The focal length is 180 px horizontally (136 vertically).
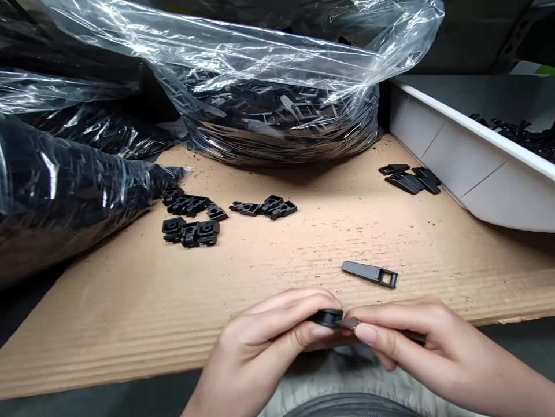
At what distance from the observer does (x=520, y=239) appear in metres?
0.16

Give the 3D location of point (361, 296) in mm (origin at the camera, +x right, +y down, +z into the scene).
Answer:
(81, 114, 166)

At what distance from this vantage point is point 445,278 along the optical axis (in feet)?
0.52

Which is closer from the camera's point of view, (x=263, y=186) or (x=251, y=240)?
(x=251, y=240)

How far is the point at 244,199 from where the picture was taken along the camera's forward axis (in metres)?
0.28

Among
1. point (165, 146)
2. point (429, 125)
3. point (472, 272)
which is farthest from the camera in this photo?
point (165, 146)

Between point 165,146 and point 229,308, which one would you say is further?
point 165,146

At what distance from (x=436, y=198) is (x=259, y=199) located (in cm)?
26.2

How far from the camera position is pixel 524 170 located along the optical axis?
0.13 metres

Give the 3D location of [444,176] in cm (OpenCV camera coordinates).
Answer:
(25.2, -6.4, 23.0)

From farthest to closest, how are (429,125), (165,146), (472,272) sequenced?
(165,146), (429,125), (472,272)

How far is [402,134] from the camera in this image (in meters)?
0.32

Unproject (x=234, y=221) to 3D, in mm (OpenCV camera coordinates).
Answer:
(-53, 23, 261)

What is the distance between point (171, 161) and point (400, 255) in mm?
417

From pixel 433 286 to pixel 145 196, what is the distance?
0.37 meters

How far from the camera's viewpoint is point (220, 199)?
290mm

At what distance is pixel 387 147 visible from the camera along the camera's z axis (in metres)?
0.33

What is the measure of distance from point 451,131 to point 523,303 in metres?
0.27

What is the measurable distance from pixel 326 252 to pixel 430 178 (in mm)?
230

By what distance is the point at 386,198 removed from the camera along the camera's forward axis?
0.794 ft

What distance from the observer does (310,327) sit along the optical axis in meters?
0.12

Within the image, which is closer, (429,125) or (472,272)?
(472,272)

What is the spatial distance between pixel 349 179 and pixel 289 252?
17.6 cm
